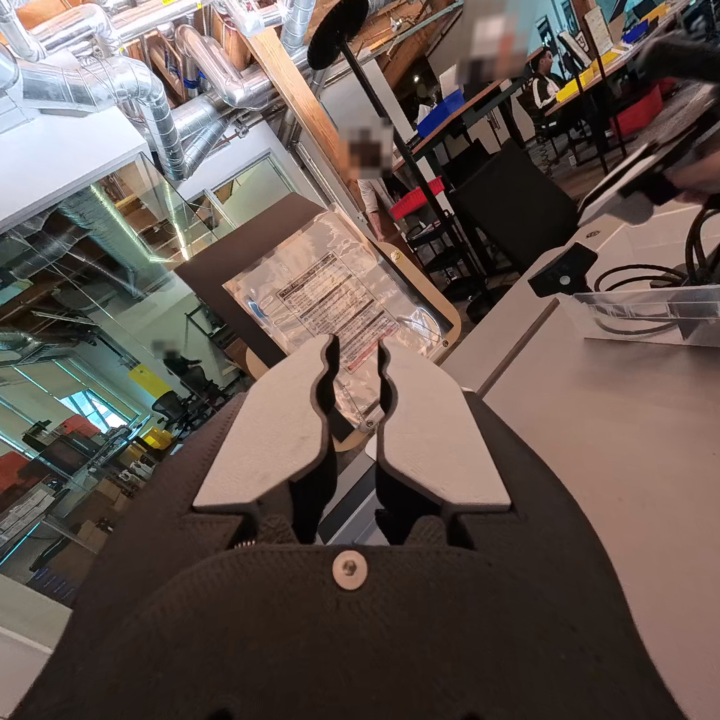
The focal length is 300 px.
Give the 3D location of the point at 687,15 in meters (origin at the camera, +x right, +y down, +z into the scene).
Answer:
(3.801, -4.001, 3.509)

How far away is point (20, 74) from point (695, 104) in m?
2.972

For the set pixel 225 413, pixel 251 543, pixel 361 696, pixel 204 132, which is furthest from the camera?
pixel 204 132

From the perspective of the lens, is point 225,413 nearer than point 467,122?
Yes

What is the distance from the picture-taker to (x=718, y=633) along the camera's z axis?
0.224 metres

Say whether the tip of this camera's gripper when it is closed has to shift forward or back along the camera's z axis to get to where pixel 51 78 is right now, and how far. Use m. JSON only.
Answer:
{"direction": "forward", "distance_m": 1.646}

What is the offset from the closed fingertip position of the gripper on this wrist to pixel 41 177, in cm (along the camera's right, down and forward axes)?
(-207.0, -117.8, 182.1)

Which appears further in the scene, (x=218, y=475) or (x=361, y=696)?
(x=218, y=475)

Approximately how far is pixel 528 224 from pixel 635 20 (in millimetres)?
5193

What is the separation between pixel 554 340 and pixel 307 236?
1.613 ft

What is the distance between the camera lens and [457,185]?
280.7 cm

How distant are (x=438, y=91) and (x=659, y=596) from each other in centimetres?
267.5

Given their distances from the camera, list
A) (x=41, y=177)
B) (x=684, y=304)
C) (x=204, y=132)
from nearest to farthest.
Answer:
(x=684, y=304)
(x=41, y=177)
(x=204, y=132)

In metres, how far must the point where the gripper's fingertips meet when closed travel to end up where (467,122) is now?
2.678

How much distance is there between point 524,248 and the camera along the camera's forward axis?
1.019m

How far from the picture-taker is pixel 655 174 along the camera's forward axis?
331 millimetres

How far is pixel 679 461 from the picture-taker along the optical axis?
317mm

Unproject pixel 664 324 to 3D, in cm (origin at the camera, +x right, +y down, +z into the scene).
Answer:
(41.4, -4.8, 41.0)

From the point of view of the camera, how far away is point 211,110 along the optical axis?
2.859 metres

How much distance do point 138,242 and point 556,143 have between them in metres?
6.343

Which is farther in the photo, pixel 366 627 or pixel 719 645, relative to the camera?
pixel 719 645

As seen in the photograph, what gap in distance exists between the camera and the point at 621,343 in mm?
475

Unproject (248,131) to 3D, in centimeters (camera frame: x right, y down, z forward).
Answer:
(-130.9, -269.1, 355.6)

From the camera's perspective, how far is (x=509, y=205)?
1052mm

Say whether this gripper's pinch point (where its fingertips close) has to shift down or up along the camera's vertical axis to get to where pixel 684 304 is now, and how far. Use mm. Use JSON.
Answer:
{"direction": "up", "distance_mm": 59}

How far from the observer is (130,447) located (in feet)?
15.671

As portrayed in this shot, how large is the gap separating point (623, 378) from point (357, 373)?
0.382 meters
